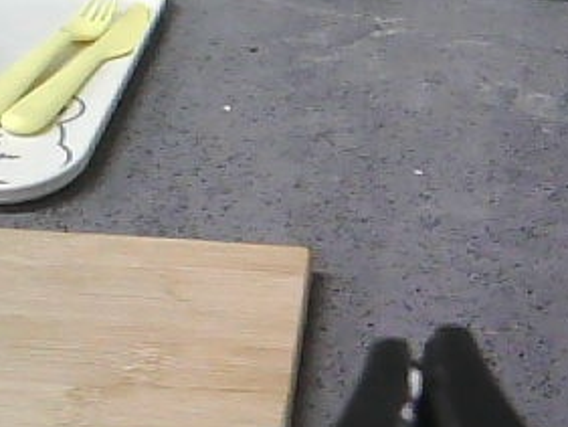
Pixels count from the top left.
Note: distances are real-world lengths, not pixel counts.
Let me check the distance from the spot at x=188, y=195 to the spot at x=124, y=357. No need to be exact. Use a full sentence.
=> The 3D distance between the spot at x=188, y=195 and the spot at x=124, y=357 comes to 13 cm.
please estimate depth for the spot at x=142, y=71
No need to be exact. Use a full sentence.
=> From where the picture was taken, the spot at x=142, y=71 is about 58 cm away.
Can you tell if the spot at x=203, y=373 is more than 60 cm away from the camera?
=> No
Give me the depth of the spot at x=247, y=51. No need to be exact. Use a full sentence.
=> From the viewpoint of this photo, the spot at x=247, y=51 is 61 cm away.
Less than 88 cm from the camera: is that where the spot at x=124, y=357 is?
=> Yes
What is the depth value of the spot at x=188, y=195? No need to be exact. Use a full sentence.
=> Seen from the camera, the spot at x=188, y=195 lies at a depth of 48 cm.
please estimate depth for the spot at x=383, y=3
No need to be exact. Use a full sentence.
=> The z-distance from the camera to the spot at x=383, y=3 is 68 cm.
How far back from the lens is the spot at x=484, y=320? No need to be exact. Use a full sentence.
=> The range from the camera to the spot at x=484, y=320 is 40 cm.
